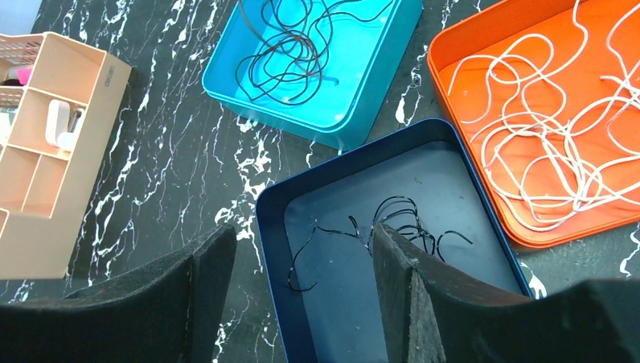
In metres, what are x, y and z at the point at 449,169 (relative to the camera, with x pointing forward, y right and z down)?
(0.309, 0.114, -0.011)

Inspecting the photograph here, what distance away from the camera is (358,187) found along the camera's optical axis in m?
0.34

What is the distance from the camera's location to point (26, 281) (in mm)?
511

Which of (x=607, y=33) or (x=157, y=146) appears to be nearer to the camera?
(x=607, y=33)

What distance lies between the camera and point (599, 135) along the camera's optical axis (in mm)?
269

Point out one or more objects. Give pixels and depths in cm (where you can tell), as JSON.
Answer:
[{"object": "wiry thin black cords", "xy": [397, 210]}, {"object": "dark navy square tray", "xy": [340, 315], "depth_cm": 31.6}]

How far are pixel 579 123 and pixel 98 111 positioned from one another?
0.57m

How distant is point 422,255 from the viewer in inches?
4.07

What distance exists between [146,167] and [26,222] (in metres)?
0.16

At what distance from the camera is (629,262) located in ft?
0.81

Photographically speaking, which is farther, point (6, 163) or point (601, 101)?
point (6, 163)

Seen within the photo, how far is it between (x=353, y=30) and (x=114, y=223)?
39.2cm

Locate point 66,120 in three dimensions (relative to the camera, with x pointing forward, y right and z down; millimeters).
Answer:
(477, -349, -84)

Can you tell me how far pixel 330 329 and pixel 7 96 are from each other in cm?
60.3

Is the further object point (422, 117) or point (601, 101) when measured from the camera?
point (422, 117)

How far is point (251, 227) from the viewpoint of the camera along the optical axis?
0.38 m

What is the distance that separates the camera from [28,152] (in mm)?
468

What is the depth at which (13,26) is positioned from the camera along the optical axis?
2.230ft
